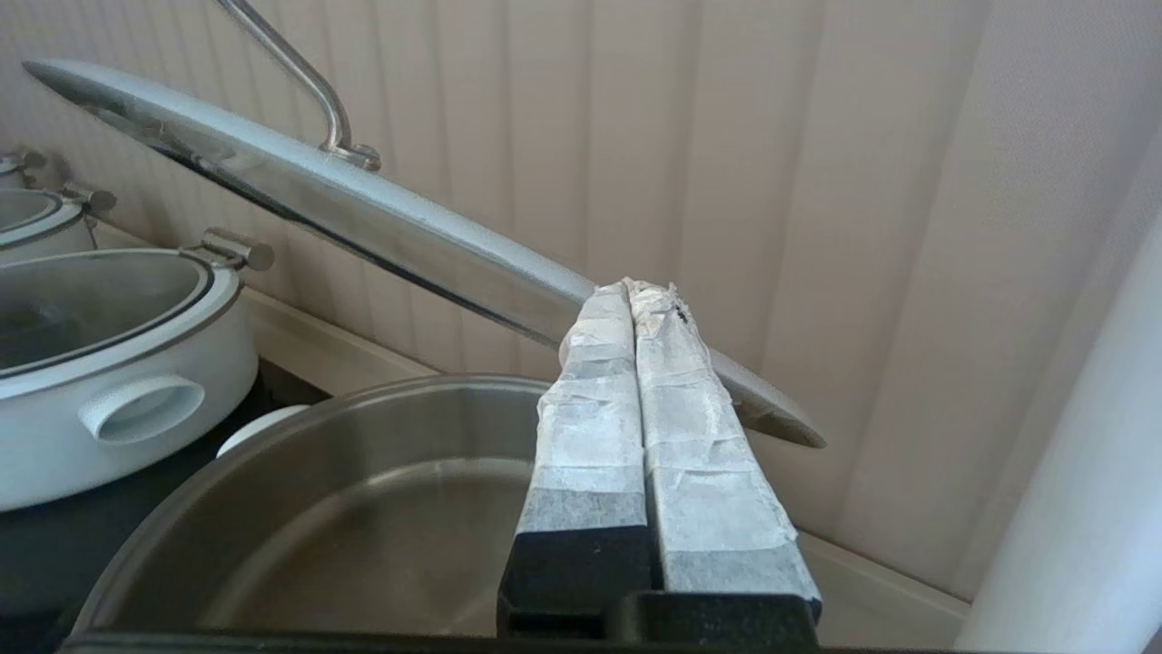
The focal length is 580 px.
What are the camera-frame x, y, z coordinates of the lid, in mm? The axes are x forward, y left, z up.
=> (730, 694, 151)
Where would the handle be in the camera's coordinate system (x forward, y left, z up)? Give x, y, z in mm.
=> (458, 350, -62)
